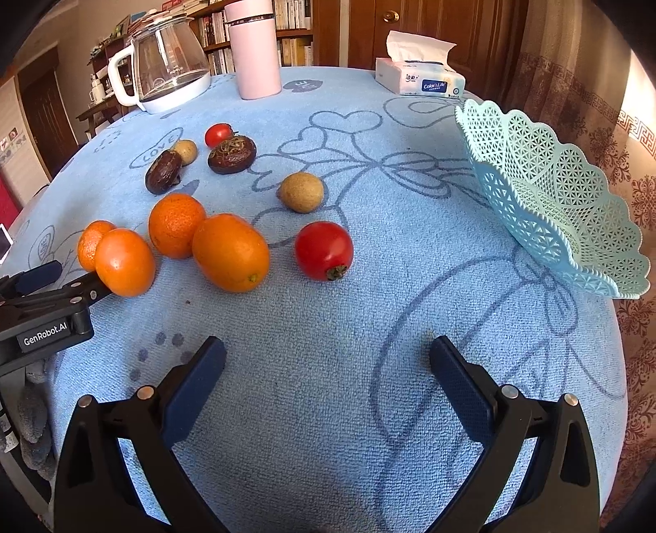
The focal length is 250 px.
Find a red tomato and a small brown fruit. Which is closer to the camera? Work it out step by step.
Red tomato: at (322, 247), depth ≈ 11.4 cm
Small brown fruit: at (301, 189), depth ≈ 14.1 cm
Depths: 11.4 < 14.1
Closer to the camera: red tomato
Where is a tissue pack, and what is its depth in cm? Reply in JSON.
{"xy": [417, 69], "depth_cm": 26.3}
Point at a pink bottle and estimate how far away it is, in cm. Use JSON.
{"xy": [256, 76], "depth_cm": 26.4}
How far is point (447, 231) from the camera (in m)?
0.15
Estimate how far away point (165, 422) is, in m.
0.05
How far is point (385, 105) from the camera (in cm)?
25.7
